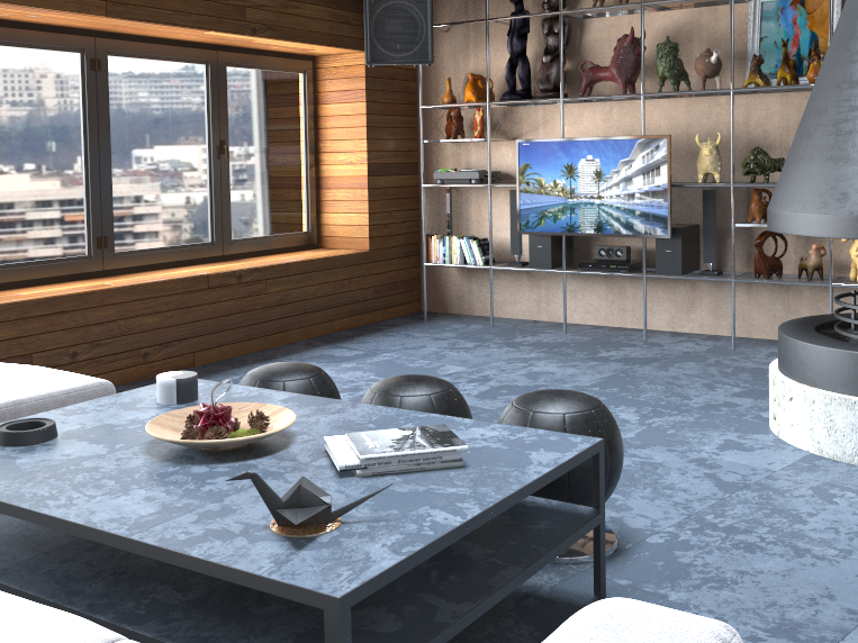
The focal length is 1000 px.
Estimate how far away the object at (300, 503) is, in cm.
206.0
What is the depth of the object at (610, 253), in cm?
662.5
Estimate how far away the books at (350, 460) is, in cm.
250.7
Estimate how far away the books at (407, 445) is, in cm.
248.4
